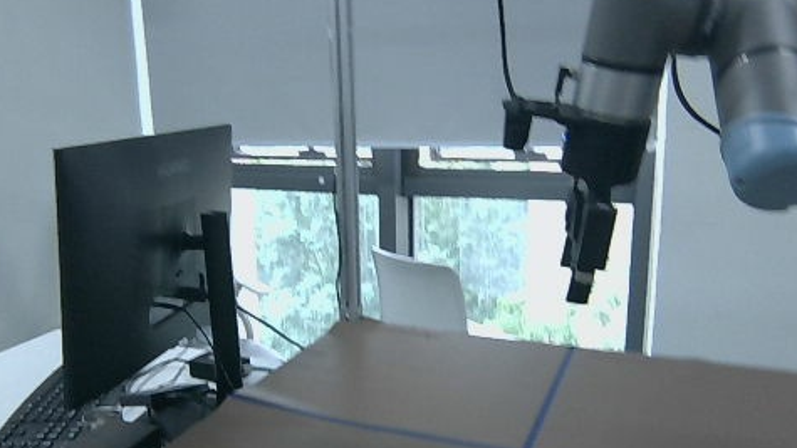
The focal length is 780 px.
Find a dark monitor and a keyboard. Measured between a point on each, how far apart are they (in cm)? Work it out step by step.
Dark monitor: pixel (145, 262), depth: about 106.5 cm
Keyboard: pixel (41, 428), depth: about 116.1 cm
Gap across the image: about 30.6 cm
Depth gap = 116.1 - 106.5 = 9.6 cm
Straight-line distance = sqrt(gap across the image^2 + depth gap^2) = sqrt(30.6^2 + 9.6^2) = 32.1 cm
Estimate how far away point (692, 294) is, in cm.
221.9
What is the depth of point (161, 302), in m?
1.12
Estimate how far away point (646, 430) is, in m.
0.95
